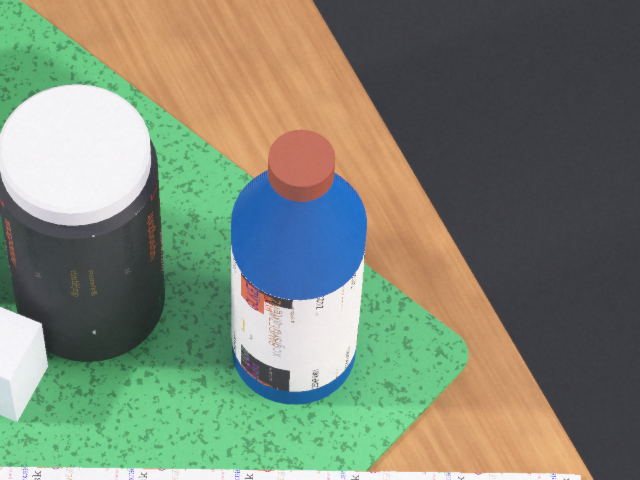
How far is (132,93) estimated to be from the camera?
1.32 m

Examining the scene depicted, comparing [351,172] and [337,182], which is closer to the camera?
[337,182]

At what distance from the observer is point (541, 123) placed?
2045 mm

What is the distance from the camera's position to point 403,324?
1.26 meters

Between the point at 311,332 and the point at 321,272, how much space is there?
0.05 m

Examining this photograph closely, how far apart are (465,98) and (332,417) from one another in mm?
860

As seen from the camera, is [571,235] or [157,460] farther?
[571,235]

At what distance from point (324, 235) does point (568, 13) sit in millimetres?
1032

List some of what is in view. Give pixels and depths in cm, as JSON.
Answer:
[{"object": "jar", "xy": [83, 221], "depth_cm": 111.9}]

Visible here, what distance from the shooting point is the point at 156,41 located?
134.4 centimetres

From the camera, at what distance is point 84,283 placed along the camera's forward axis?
116.4cm

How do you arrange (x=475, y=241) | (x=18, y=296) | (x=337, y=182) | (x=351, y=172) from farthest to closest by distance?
(x=475, y=241)
(x=351, y=172)
(x=18, y=296)
(x=337, y=182)

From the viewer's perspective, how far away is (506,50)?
6.827 feet

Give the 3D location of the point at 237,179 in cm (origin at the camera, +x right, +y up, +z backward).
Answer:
(-4.4, 3.2, -129.8)

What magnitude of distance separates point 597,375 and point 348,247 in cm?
83.7

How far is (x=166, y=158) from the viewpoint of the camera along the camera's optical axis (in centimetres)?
130.3

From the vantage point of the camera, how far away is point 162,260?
1.22 meters

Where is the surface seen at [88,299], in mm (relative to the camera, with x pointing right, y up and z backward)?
(-112, -29, -1177)
